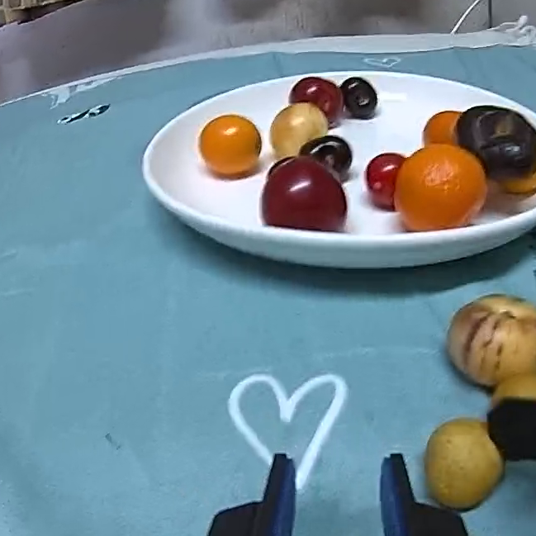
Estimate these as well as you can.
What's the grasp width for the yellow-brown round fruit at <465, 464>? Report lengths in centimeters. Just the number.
2.3

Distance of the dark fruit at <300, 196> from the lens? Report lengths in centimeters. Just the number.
21.4

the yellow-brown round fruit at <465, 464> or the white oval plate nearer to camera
yellow-brown round fruit

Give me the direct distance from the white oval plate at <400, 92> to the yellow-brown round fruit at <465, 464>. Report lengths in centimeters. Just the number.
31.9

